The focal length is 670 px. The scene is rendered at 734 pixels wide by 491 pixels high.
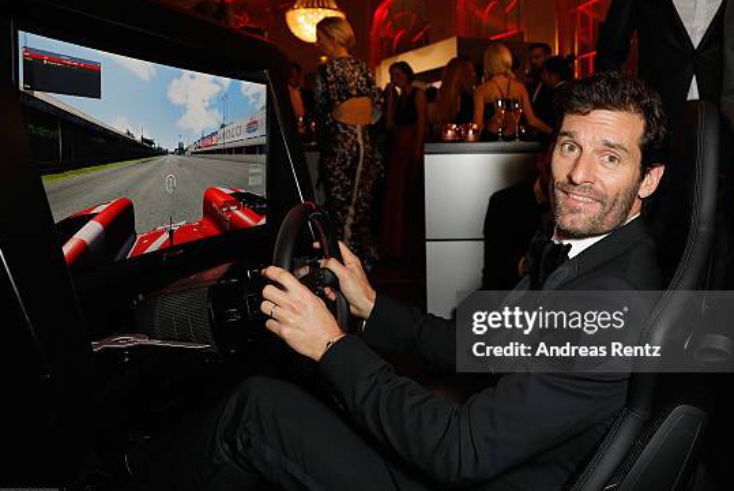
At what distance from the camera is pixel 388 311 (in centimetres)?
149

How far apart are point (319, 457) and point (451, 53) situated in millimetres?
7014

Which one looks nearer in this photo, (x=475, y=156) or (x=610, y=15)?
(x=610, y=15)

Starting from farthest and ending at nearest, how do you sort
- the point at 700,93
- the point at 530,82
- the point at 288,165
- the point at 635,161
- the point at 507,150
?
the point at 530,82 → the point at 507,150 → the point at 700,93 → the point at 288,165 → the point at 635,161

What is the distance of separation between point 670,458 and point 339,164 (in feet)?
11.4

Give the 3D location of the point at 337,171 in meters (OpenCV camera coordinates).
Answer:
(-0.19, -0.46, 4.18)

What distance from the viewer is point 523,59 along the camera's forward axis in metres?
6.75

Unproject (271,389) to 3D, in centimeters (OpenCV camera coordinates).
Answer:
(-16, 24, 114)

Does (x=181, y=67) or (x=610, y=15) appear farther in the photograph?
(x=610, y=15)

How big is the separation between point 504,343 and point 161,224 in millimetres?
681

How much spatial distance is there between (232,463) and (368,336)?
467 mm

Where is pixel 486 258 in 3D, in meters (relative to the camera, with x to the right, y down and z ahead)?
(0.58, 0.06, 3.25)

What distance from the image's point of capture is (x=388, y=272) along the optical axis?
5.19 meters

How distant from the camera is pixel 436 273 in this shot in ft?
10.7

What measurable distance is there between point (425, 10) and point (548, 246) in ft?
28.5

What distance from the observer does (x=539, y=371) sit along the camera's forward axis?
98 centimetres

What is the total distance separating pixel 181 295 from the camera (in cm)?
124

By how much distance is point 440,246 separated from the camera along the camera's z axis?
10.7ft

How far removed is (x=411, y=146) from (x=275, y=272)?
4.60m

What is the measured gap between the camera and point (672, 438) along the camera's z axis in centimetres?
79

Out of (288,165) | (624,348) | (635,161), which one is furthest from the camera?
(288,165)

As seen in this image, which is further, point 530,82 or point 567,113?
point 530,82

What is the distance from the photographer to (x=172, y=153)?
132 cm
